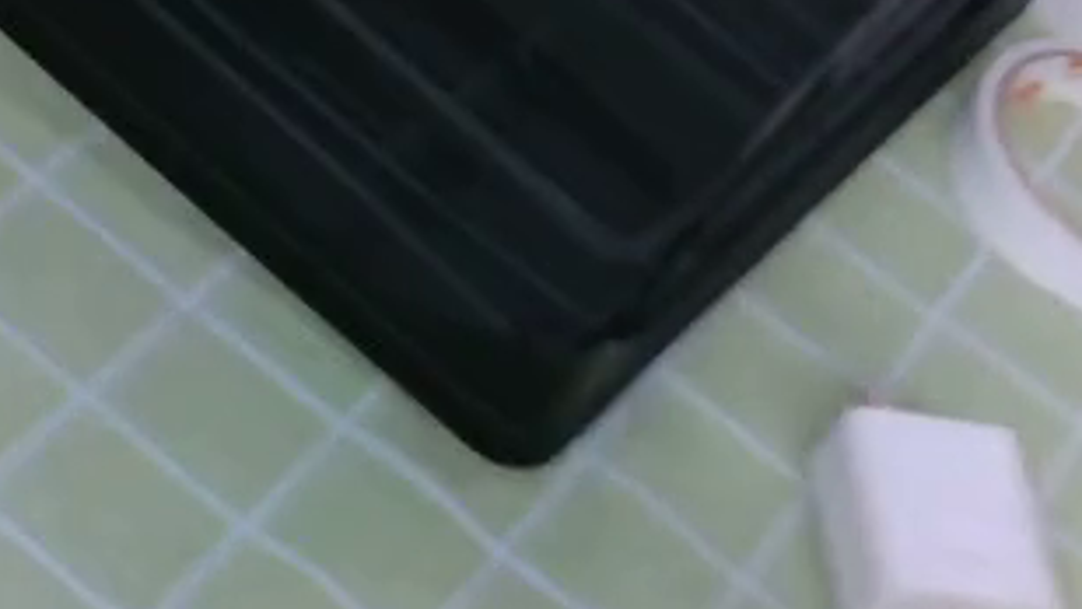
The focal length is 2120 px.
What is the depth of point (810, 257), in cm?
57.8
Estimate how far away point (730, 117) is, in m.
0.566
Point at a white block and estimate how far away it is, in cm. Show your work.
Position in the image: (926, 509)
Edge pixels: (829, 554), (1038, 510)
Size in pixels = √((1038 - 829)² + (554 - 510)²) = 214 px
Physical size ≈ 5.1 cm
Distance from the camera = focal length × physical size / size in pixels = 2120 × 5.1 / 214 = 50.5 cm
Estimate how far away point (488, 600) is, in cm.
48.5
